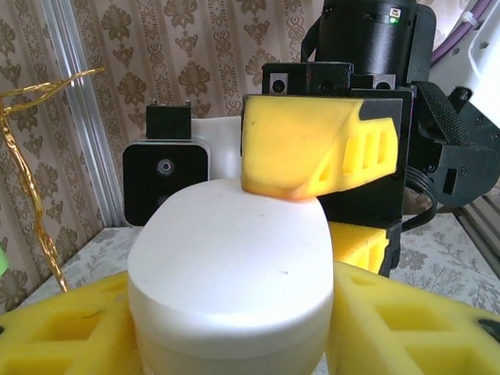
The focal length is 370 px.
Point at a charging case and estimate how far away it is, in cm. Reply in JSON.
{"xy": [231, 287], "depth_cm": 6.4}
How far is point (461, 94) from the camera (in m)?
0.242
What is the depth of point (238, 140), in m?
0.184
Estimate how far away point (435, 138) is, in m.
0.226
